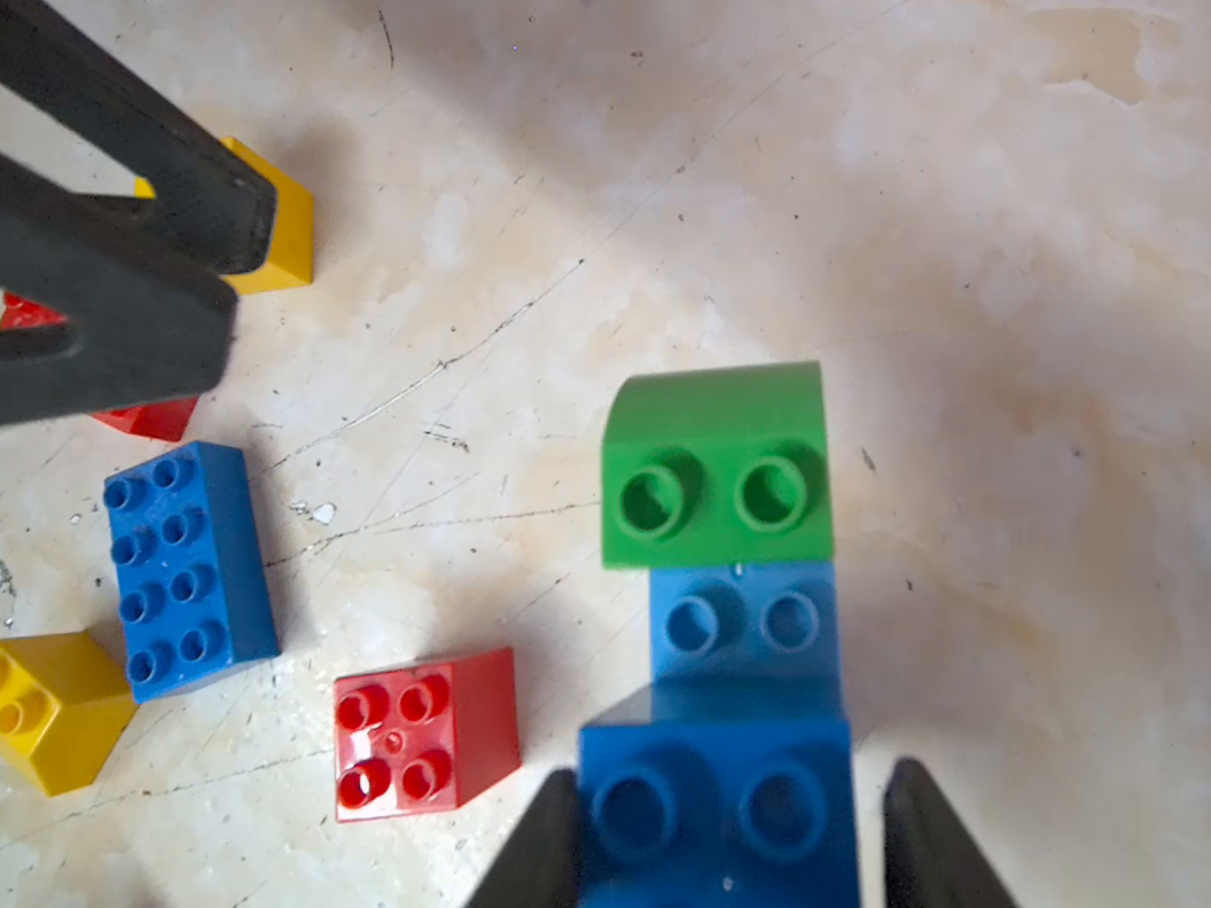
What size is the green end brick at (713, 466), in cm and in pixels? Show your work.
Actual size ≈ 3.0 cm
Opposite edges: (602, 472), (827, 460)
Size in pixels = √((827 − 602)² + (472 − 460)²) = 225 px
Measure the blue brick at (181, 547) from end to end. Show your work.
Actual size ≈ 6.4 cm
Opposite edges: (164, 454), (207, 681)
Size in pixels = √((207 − 164)² + (681 − 454)²) = 231 px
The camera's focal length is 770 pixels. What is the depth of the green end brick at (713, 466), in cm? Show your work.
Distance = focal length × actual size ÷ size in pixels = 770 × 3.0 ÷ 225 = 10.3 cm
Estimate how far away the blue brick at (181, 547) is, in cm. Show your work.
Distance = focal length × actual size ÷ size in pixels = 770 × 6.4 ÷ 231 = 21.3 cm
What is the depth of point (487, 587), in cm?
23.1
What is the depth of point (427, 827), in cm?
21.9
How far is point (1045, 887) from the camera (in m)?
0.197
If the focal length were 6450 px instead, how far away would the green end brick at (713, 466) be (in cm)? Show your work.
Distance = focal length × actual size ÷ size in pixels = 6450 × 3.0 ÷ 225 = 86.0 cm
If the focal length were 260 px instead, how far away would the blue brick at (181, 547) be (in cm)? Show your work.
Distance = focal length × actual size ÷ size in pixels = 260 × 6.4 ÷ 231 = 7.2 cm
